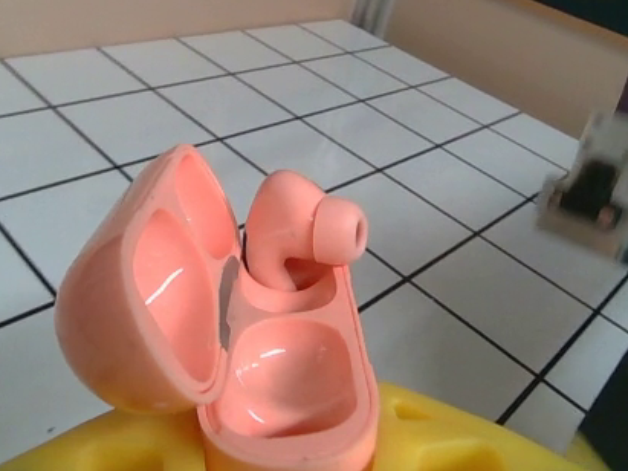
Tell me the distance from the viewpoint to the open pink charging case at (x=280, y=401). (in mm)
The depth is 78 mm.

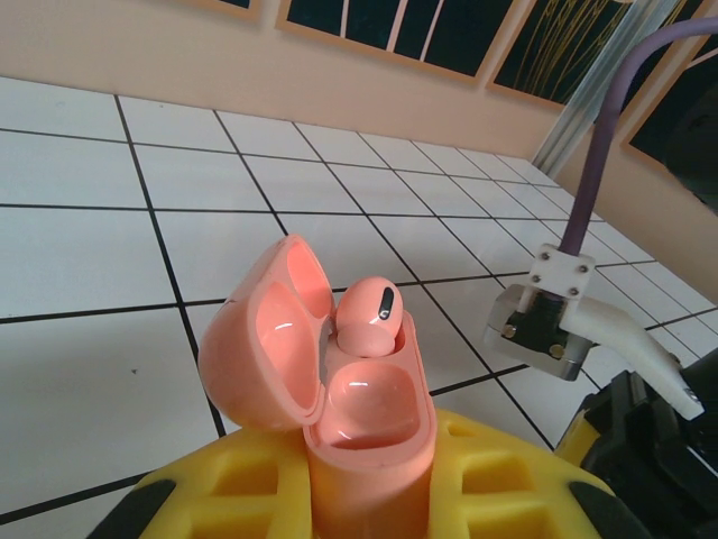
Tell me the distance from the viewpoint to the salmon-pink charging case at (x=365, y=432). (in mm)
The depth is 72 mm.

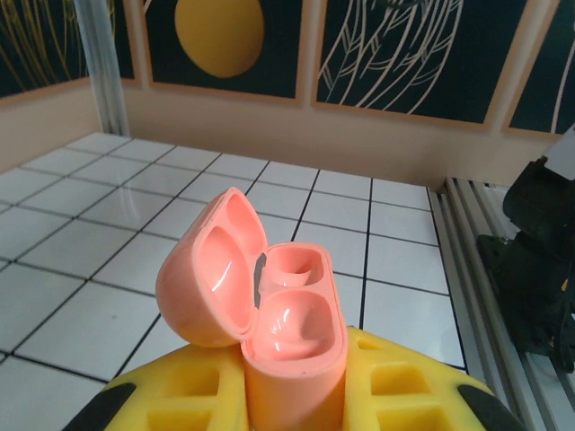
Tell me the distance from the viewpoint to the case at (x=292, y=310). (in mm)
The depth is 81 mm.

